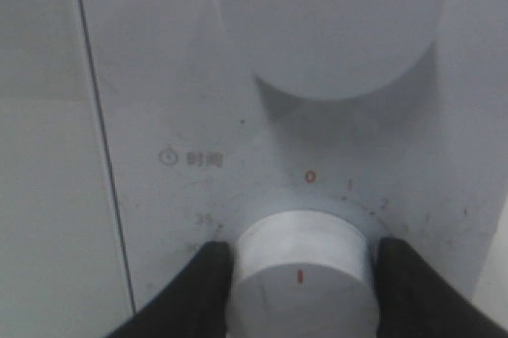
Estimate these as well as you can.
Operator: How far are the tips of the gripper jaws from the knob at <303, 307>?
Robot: Approximately 0.010 m
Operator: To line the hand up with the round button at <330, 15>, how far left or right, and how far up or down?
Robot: Right by 0.004 m, up by 0.064 m
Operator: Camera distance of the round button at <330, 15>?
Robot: Approximately 0.078 m
